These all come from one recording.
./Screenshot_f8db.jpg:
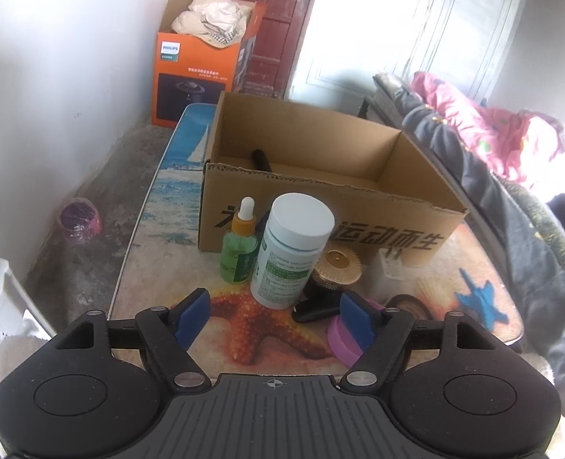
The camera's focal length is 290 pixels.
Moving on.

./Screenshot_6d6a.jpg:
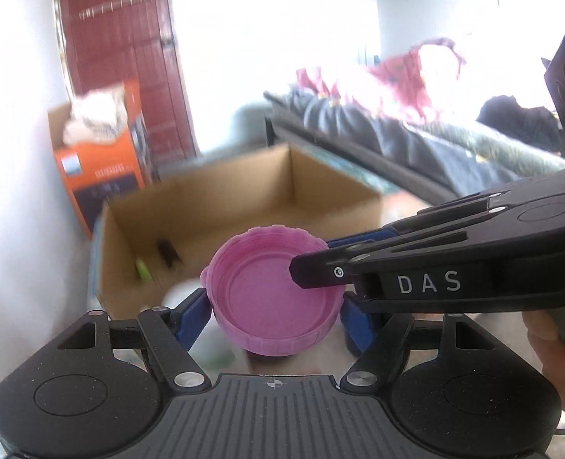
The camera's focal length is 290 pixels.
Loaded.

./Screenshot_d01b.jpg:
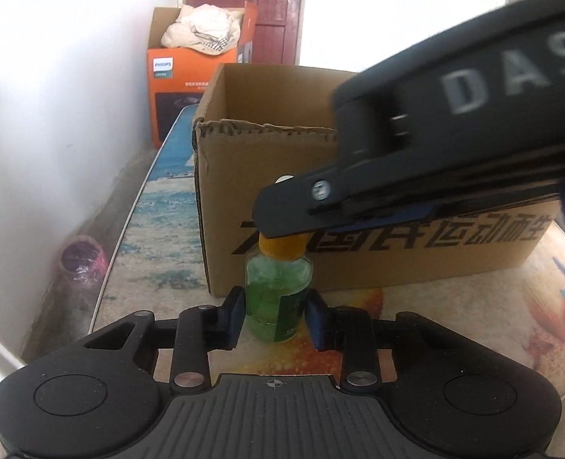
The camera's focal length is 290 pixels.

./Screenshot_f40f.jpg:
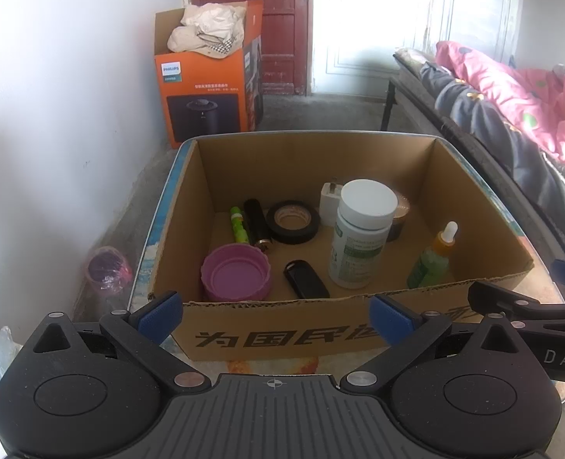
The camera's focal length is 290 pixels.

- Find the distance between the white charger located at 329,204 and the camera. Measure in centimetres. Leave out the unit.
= 33.5
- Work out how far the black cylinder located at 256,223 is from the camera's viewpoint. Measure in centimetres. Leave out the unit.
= 34.1
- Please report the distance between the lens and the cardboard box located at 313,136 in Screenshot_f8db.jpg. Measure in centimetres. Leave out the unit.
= 43.0
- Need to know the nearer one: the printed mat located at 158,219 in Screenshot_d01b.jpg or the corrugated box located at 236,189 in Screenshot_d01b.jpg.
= corrugated box
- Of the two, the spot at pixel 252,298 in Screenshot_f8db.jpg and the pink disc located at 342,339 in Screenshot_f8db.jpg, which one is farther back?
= spot at pixel 252,298 in Screenshot_f8db.jpg
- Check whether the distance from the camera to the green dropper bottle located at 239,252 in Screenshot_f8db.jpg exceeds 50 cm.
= no
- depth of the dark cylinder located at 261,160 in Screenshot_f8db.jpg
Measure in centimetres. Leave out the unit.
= 42.4
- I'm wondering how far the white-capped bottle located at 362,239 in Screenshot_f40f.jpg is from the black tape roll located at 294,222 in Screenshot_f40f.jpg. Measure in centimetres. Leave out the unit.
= 12.4
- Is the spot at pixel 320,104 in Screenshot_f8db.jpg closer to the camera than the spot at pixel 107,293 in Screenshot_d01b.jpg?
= no
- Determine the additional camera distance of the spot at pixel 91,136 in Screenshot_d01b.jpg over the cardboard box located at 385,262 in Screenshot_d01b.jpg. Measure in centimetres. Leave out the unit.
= 63.9
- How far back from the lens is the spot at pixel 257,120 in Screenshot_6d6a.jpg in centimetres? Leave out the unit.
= 204.8
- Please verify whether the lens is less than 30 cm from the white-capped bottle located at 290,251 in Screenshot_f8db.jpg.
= yes
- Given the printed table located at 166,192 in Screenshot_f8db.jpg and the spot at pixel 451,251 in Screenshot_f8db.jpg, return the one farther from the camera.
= spot at pixel 451,251 in Screenshot_f8db.jpg
